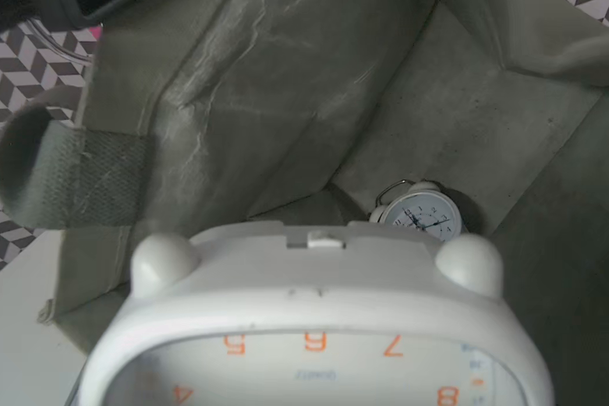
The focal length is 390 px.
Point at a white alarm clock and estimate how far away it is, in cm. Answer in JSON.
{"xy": [258, 324], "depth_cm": 6.4}
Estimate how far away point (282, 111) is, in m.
0.202
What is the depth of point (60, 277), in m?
0.156
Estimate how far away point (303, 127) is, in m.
0.242
